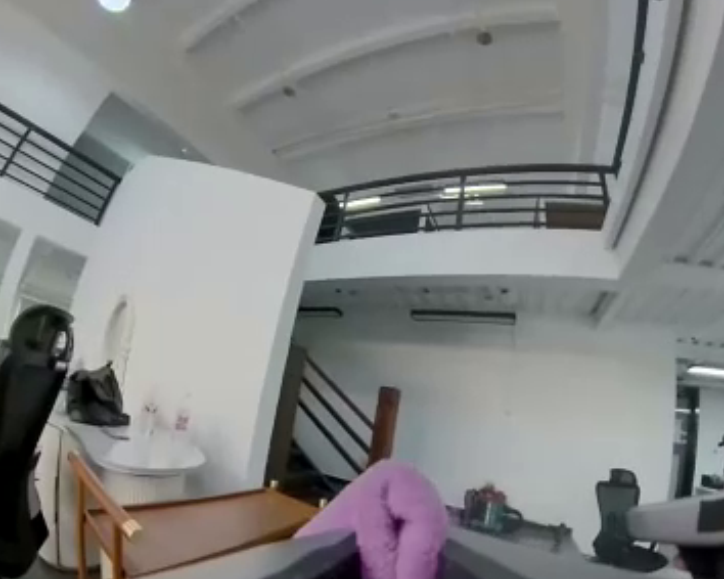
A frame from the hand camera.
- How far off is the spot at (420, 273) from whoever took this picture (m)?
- 2.83 m
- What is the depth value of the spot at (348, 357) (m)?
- 4.36 m
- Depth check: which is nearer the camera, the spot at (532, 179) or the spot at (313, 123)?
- the spot at (532, 179)
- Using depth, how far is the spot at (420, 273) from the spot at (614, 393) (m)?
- 2.59 m
